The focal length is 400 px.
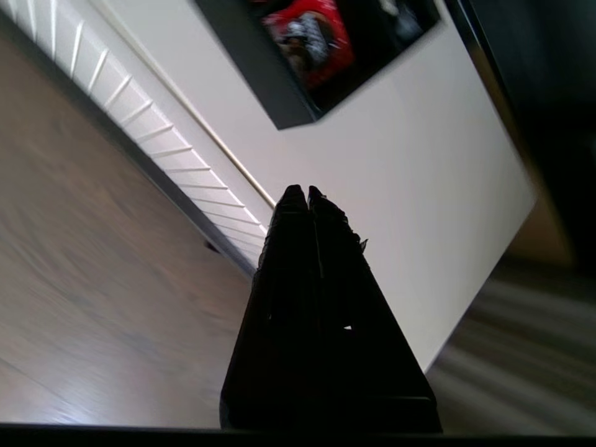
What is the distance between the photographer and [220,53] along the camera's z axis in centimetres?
30.2

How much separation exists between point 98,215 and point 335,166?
46.4cm

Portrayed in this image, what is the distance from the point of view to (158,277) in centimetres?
71.0

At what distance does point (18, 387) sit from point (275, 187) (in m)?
0.58

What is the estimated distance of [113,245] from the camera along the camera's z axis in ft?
2.18

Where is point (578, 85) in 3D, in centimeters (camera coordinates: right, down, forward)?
(31.7, -15.6, 47.3)

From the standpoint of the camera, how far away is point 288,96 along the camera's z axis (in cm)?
27.7

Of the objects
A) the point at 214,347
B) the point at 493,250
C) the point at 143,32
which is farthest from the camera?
the point at 214,347

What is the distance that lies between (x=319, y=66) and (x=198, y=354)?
62.5cm

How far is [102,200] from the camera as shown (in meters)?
0.65

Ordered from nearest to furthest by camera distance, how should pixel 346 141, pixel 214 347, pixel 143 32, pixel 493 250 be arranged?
1. pixel 143 32
2. pixel 346 141
3. pixel 493 250
4. pixel 214 347

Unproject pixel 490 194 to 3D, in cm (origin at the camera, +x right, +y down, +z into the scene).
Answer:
(23.4, -3.5, 50.6)

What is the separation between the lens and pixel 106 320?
66.6 centimetres

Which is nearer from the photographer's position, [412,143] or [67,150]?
[412,143]

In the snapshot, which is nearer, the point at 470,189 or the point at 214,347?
the point at 470,189

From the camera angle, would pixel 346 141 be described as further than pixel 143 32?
Yes

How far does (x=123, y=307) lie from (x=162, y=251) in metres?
0.12

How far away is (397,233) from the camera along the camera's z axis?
424 mm

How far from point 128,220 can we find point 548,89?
63.9 cm

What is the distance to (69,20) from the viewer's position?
256 millimetres

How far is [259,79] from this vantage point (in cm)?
29.2

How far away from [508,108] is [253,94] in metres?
0.38

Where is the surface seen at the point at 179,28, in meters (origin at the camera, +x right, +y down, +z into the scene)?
(-0.087, -0.142, 0.285)
